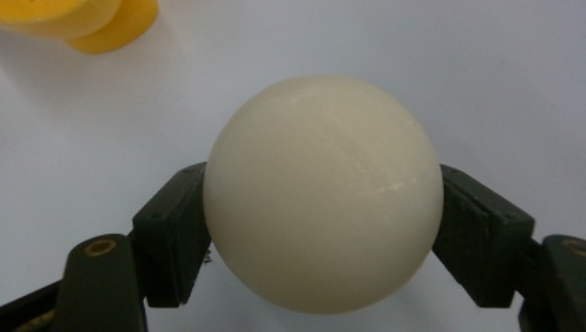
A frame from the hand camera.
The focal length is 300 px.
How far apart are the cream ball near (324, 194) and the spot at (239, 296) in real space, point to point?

Close to 92mm.

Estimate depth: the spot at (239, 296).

The depth is 139mm.

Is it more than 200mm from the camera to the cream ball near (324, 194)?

no

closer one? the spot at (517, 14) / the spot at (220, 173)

It's the spot at (220, 173).

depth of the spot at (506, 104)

Close to 142mm.

